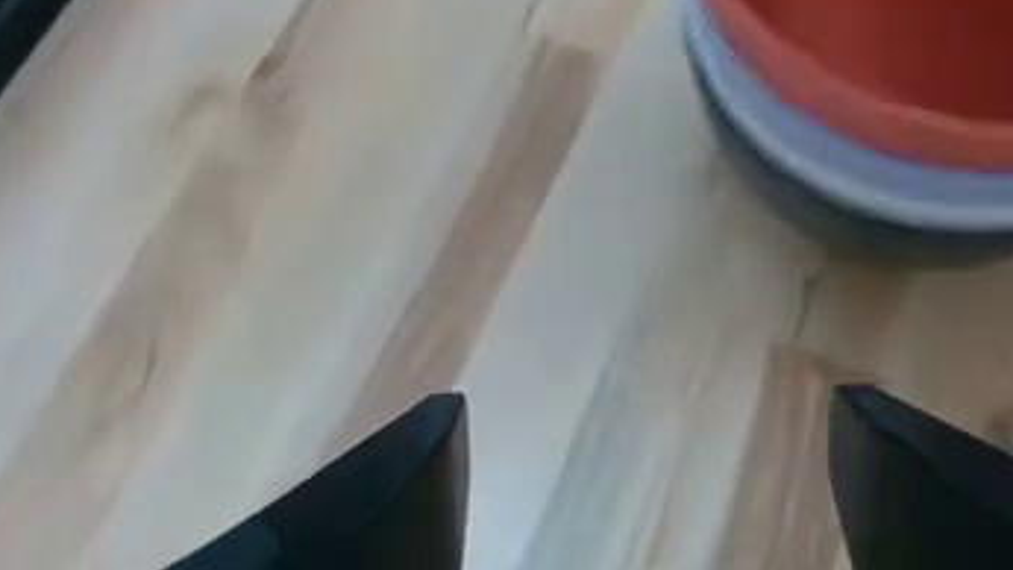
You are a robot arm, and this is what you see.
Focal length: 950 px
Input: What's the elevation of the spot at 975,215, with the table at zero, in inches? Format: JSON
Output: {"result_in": 3.1}
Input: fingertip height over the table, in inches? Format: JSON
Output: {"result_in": 7.7}
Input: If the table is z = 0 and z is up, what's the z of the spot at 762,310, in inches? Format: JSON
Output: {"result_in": 0.0}
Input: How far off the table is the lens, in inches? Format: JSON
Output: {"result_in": 11.9}
